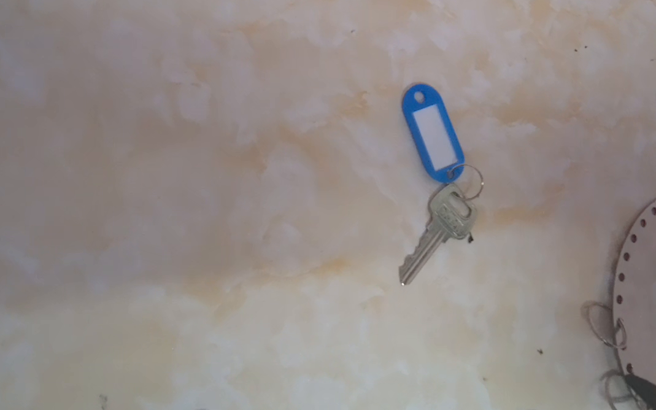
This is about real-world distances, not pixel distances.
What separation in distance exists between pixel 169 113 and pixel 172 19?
4.0cm

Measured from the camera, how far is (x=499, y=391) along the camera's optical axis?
19.9 cm

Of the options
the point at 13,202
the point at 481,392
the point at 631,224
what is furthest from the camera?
the point at 631,224

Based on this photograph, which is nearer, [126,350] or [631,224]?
[126,350]

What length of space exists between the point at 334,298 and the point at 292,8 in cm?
13.0

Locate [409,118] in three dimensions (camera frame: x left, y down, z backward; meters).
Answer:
(-0.041, -0.040, -0.201)

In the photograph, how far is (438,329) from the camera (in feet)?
0.646

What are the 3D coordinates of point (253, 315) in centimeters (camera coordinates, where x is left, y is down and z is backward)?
(3.2, 4.5, -18.4)

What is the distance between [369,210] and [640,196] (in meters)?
0.164

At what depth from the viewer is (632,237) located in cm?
22.1

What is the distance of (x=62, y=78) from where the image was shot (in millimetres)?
180

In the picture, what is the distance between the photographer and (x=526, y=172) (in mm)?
213

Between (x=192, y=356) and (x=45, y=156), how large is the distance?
0.316 ft

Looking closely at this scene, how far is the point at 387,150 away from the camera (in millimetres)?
200

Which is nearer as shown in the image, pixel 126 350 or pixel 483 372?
pixel 126 350

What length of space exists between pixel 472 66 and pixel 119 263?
189 millimetres

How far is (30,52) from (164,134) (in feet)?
0.193

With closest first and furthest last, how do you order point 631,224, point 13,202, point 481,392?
1. point 13,202
2. point 481,392
3. point 631,224

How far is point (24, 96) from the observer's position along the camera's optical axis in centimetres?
17.7

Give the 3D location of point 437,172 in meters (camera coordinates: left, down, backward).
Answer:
(-0.055, -0.015, -0.200)

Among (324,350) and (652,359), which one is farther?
(652,359)

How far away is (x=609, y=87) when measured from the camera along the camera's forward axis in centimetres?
22.7

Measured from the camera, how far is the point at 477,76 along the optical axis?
8.37 inches
